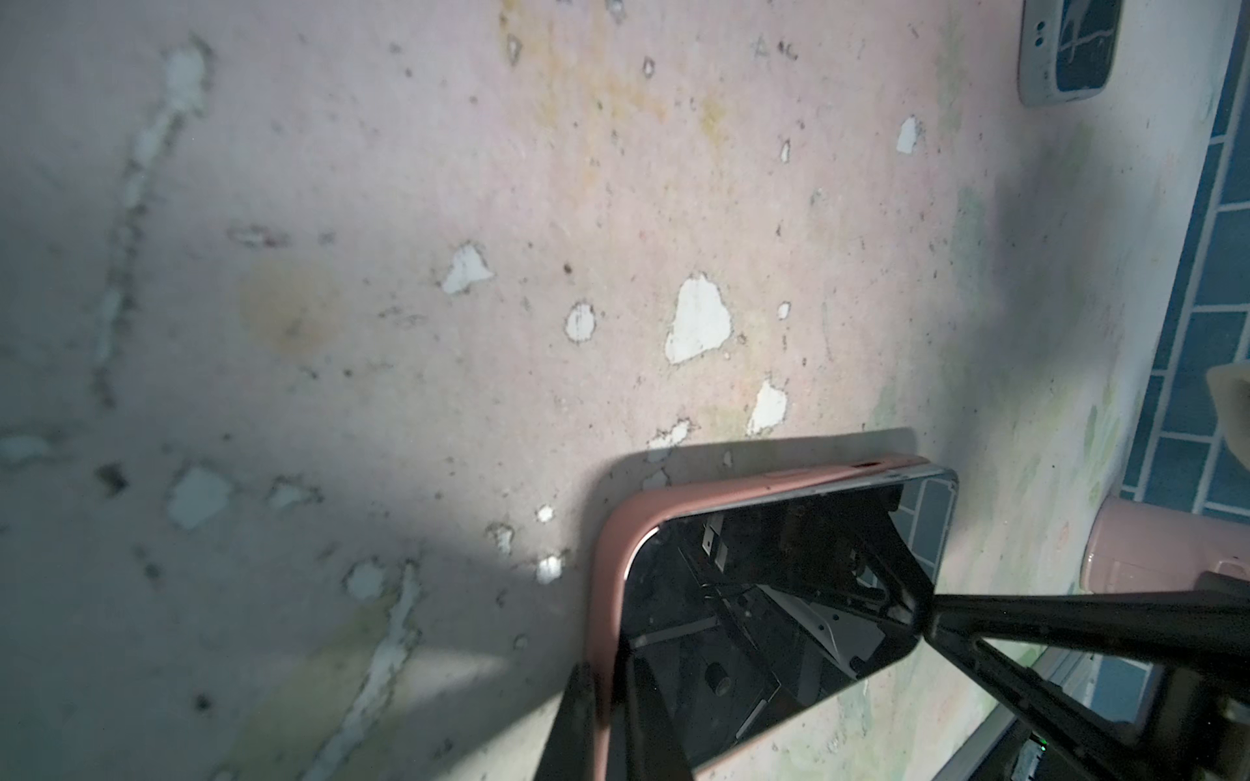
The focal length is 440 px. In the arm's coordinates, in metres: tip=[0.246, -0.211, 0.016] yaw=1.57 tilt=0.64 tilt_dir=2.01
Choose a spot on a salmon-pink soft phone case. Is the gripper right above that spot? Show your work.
Salmon-pink soft phone case: at (613, 534)
Where the gripper would land: (584, 658)
Error right in the picture ≈ 0.005 m
Error up in the picture ≈ 0.029 m
Picture right, in the arm's axes = (cos(yaw), sin(yaw)) = (cos(1.57), sin(1.57)) = (0.001, 1.000)
Picture up, in the arm's axes = (-sin(yaw), cos(yaw)) = (-1.000, 0.001)
Move = error right * picture right + error up * picture up = 0.005 * (0.001, 1.000) + 0.029 * (-1.000, 0.001) = (-0.029, 0.005) m
New position = tip + move = (0.246, -0.211) + (-0.029, 0.005) = (0.217, -0.206) m
Length of the move = sqrt((-0.029)^2 + 0.005^2) = 0.029 m
Lined up (within 0.02 m)? 0.029 >= 0.02, so no
